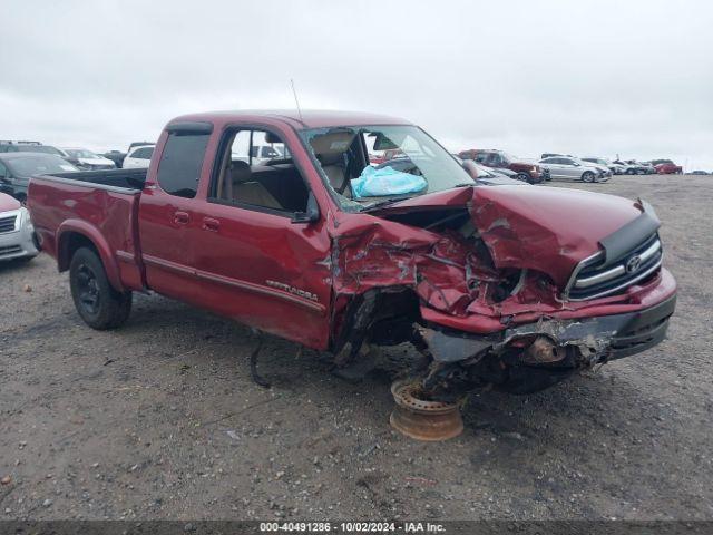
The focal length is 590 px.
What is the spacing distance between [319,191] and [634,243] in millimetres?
1849

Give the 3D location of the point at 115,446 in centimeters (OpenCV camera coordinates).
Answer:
(-149, 111, 364)

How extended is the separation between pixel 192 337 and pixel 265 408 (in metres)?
1.68

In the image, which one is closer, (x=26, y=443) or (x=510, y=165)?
(x=26, y=443)

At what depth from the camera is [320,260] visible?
356cm

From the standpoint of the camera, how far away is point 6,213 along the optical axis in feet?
27.2

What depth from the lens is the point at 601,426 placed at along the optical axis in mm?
3793

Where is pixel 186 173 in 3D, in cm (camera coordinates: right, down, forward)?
(-133, -74, 462)

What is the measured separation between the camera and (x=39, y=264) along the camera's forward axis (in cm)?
883

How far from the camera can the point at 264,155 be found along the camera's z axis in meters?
5.16

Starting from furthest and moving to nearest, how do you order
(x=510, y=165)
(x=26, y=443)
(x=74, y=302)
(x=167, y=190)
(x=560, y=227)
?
(x=510, y=165), (x=74, y=302), (x=167, y=190), (x=26, y=443), (x=560, y=227)

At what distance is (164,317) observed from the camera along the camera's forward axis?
19.9 ft

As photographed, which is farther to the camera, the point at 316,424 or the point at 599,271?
the point at 316,424

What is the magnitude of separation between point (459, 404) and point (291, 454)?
1066mm

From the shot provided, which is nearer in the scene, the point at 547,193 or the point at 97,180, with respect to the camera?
the point at 547,193

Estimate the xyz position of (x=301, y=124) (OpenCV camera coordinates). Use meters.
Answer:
(-0.39, -1.01, 4.14)

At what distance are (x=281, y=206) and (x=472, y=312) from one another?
2.30 m

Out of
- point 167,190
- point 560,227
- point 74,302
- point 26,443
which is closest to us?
point 560,227

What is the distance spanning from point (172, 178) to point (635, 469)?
3.84 metres

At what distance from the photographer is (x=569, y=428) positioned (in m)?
3.77

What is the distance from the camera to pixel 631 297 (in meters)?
3.08

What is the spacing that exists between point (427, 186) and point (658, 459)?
2.26 meters

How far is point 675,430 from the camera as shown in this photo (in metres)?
3.71
